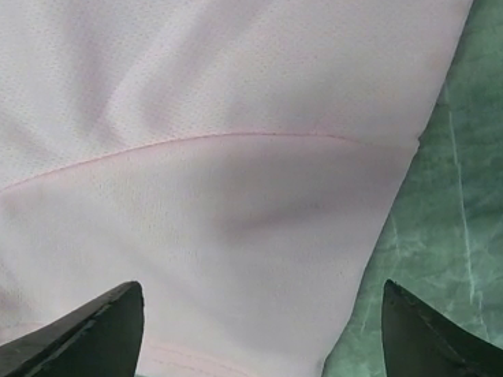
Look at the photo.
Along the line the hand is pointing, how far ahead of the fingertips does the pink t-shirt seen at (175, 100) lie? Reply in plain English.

Roughly 0.056m.

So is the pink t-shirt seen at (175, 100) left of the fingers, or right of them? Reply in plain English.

That's left.

